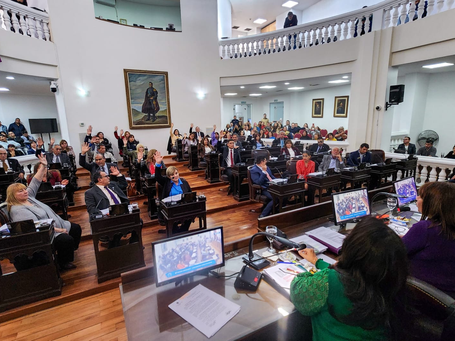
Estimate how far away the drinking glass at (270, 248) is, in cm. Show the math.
Edges: (271, 225), (269, 252)
Real span ~ 23.6 cm
Span in pixels = sqrt((271 - 269)**2 + (252 - 225)**2) = 27 px
Focal length ~ 230 px
Depth = focal length * real span / span in pixels = 230 * 23.6 / 27 = 201.0 cm
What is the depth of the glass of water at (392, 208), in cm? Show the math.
Edges: (389, 197), (391, 218)
Real span ~ 24.0 cm
Span in pixels = sqrt((391 - 389)**2 + (218 - 197)**2) = 21 px
Depth = focal length * real span / span in pixels = 230 * 24.0 / 21 = 262.9 cm
